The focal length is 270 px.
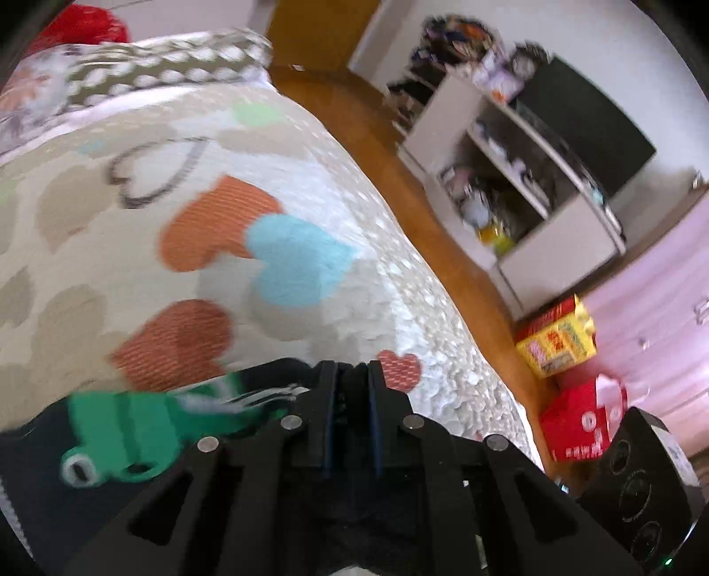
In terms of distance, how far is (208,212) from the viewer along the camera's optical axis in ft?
0.683

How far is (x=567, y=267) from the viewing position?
2.952 ft

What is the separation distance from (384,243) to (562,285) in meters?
1.119

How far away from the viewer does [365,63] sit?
198.7cm

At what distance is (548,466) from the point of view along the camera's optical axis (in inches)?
35.39

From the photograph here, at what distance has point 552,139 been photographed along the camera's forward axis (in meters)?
1.018

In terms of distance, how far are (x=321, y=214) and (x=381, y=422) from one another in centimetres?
21.3

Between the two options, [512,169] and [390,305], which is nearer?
[390,305]

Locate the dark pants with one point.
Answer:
[40, 447]

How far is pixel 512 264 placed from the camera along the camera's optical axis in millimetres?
1130

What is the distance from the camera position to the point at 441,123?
46.51 inches

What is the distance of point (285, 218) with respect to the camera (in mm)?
232

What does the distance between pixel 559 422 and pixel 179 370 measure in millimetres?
1412

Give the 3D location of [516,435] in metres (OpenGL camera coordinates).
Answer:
(0.182, -0.152, -0.233)

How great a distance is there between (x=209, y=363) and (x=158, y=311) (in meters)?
0.055

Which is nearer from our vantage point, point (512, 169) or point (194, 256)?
point (194, 256)

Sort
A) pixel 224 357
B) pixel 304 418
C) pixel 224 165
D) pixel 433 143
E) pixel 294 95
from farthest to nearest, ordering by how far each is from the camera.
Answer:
pixel 294 95 > pixel 433 143 > pixel 224 165 > pixel 224 357 > pixel 304 418

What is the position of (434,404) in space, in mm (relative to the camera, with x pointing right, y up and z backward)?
(70, -91, -212)

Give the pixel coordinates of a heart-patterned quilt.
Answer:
[275, 212]
